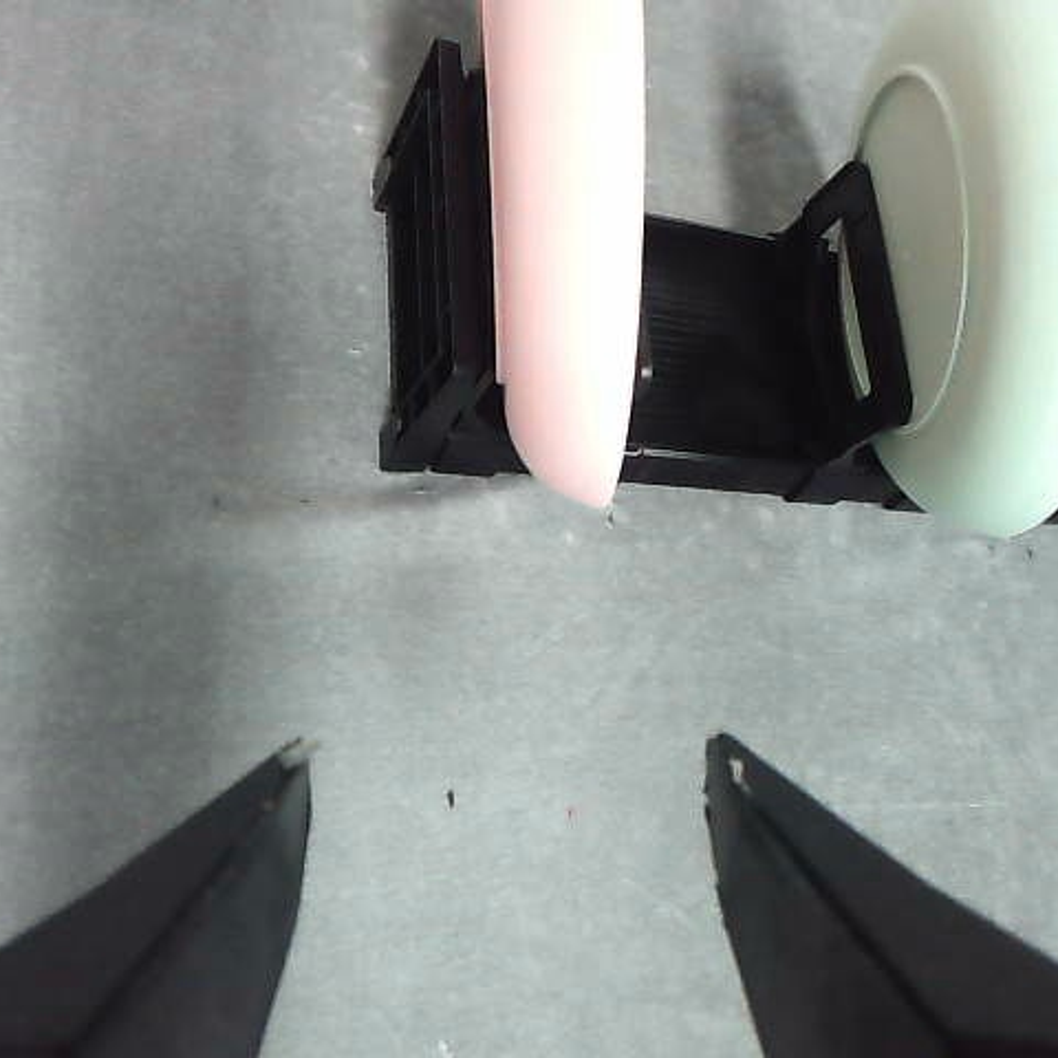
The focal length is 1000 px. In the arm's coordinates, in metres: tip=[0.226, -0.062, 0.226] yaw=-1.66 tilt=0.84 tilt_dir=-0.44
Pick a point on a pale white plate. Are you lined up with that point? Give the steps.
Pale white plate: pixel (1001, 137)
Going straight down, the gripper lands at: (269, 890)
Gap right in the picture ≈ 0.151 m
Gap up in the picture ≈ 0.181 m
Picture right, in the arm's axes = (cos(yaw), sin(yaw)) = (cos(-1.66), sin(-1.66)) = (-0.089, -0.996)
Picture up, in the arm's axes = (-sin(yaw), cos(yaw)) = (0.996, -0.089)
Move = gap right × picture right + gap up × picture up = 0.151 × (-0.089, -0.996) + 0.181 × (0.996, -0.089) = (0.167, -0.167) m
Goal = tip + move = (0.226, -0.062) + (0.167, -0.167) = (0.393, -0.229) m
Distance to move = √(0.167² + (-0.167)²) = 0.236 m
Lined up (within 0.02 m)? 0.236 ≥ 0.02, so no
